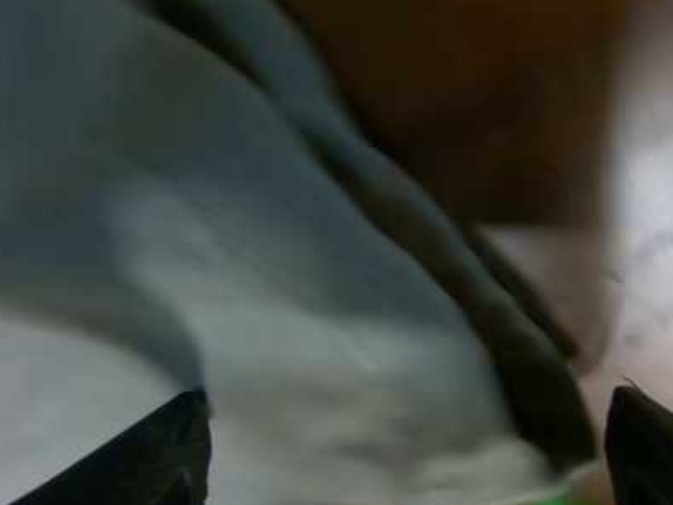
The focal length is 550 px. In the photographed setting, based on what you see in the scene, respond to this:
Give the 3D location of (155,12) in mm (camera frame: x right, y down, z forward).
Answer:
(-21, -29, 67)

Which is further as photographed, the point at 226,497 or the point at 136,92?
the point at 226,497

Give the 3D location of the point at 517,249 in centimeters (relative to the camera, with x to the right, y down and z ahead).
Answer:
(2.8, 0.0, 8.2)

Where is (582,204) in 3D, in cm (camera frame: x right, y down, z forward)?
(3.6, -0.7, 7.6)

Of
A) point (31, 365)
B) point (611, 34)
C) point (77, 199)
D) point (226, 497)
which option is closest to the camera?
point (611, 34)

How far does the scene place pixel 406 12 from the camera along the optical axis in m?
0.063

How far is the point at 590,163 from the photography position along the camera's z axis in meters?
0.072

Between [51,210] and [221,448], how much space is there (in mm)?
61

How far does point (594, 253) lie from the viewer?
8.1cm

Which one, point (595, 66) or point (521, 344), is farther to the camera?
point (521, 344)

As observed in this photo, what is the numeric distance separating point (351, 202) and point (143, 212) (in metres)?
0.031

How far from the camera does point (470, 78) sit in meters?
0.067

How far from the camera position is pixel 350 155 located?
75 mm

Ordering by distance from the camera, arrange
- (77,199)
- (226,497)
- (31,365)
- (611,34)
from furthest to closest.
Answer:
(226,497)
(31,365)
(77,199)
(611,34)

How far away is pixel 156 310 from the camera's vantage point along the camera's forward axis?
9.7cm

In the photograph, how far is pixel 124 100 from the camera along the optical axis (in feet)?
0.243

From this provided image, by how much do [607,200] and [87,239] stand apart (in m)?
0.078

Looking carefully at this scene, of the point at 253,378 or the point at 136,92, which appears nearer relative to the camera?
the point at 136,92

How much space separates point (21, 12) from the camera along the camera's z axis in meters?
0.070

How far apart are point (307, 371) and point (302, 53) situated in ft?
0.183

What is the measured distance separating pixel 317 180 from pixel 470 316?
3.5 cm

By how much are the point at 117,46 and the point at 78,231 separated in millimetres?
31

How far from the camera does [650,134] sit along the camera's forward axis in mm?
68
